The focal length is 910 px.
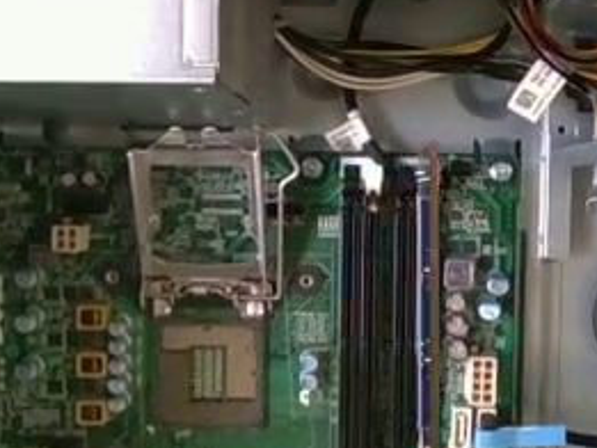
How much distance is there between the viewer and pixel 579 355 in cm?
35.5

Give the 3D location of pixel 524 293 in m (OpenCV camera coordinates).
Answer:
(0.090, 0.028, 0.351)

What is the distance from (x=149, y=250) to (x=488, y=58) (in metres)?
0.146

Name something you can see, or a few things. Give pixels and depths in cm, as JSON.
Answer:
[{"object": "motherboard", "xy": [26, 364], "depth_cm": 35.0}]

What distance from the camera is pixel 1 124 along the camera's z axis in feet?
1.188

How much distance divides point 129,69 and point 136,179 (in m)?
0.124

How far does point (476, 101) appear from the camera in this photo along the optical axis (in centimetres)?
35.2

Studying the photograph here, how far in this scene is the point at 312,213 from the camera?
34.7 centimetres

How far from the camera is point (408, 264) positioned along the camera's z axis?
1.116ft

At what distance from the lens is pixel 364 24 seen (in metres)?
0.353

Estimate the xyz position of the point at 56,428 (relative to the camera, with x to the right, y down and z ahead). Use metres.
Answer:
(-0.094, 0.080, 0.358)

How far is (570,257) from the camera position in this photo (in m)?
0.354

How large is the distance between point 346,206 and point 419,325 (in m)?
0.053

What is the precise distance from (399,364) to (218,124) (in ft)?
0.370

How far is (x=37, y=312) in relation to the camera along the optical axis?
1.165 feet
